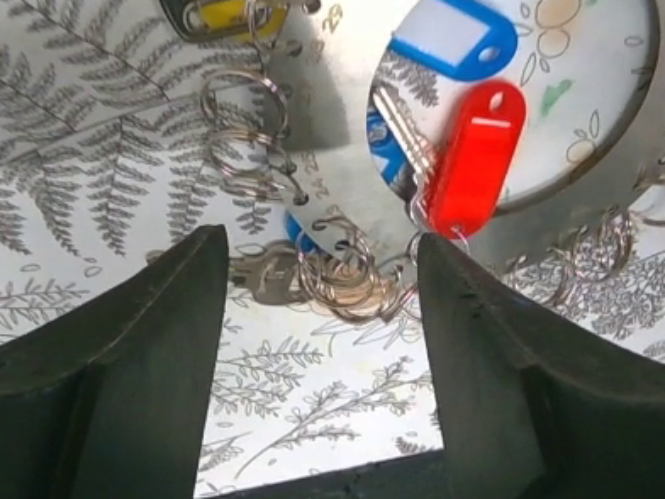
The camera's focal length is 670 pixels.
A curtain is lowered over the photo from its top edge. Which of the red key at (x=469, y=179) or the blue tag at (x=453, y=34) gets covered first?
the blue tag
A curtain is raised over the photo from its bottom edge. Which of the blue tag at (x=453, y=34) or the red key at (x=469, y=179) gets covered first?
the red key
